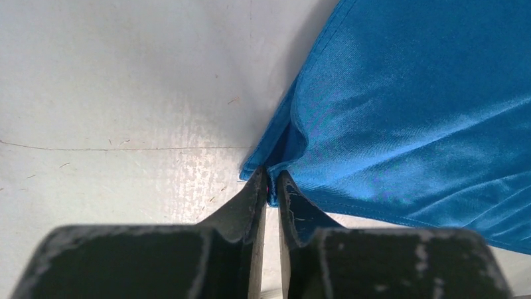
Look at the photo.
Q: From the jaws, how far left or right is the cloth @ (409, 137)?
[a] left 3 inches [b] right 3 inches
A: b
